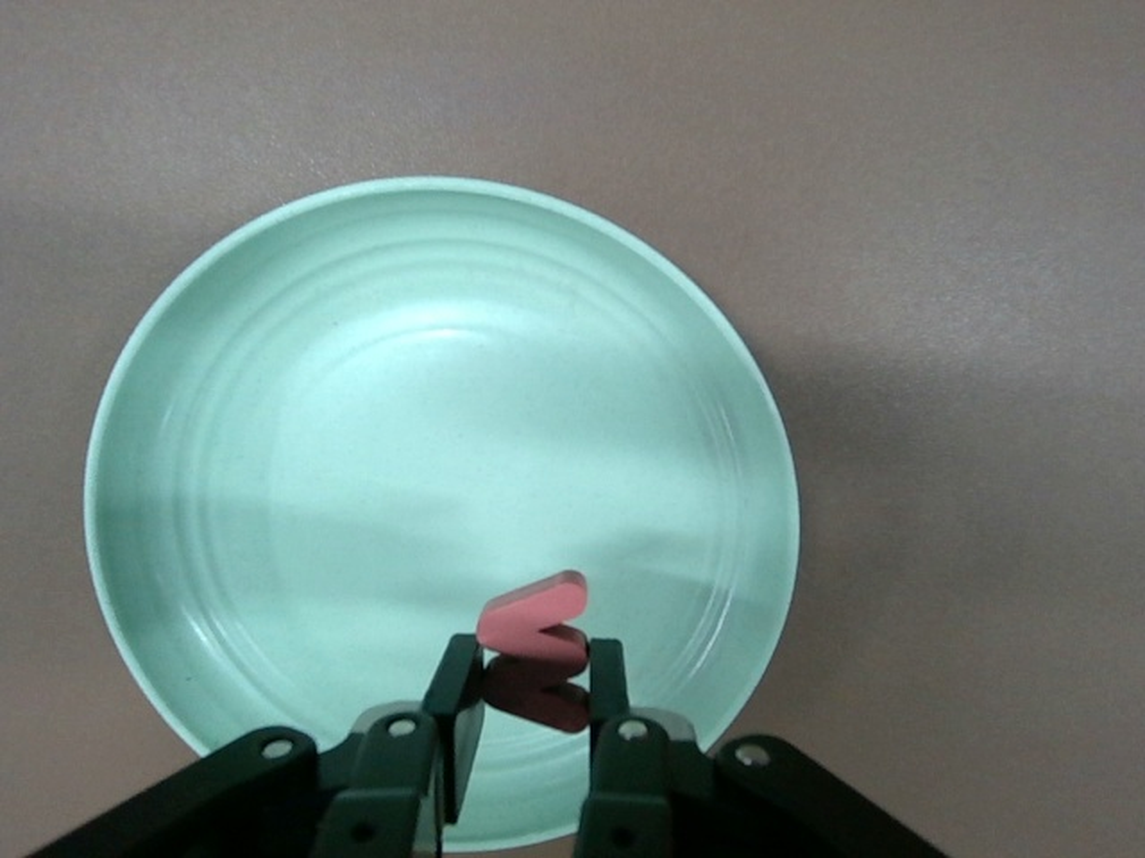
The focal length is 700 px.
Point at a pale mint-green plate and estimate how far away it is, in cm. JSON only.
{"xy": [419, 397], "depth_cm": 20.8}
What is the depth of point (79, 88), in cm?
19.2
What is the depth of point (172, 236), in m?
0.200
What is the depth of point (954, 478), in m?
0.222
